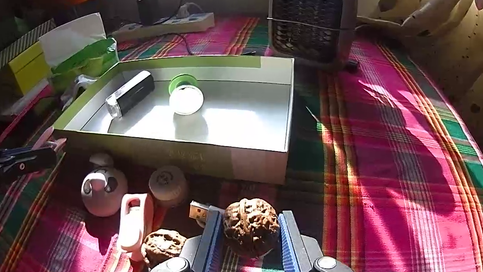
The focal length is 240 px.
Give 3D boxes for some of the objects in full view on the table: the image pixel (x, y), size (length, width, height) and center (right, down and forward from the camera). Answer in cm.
white round cap: [168, 185], [2.7, 2.5, 1.8], [-5.3, 3.8, 16.6] cm

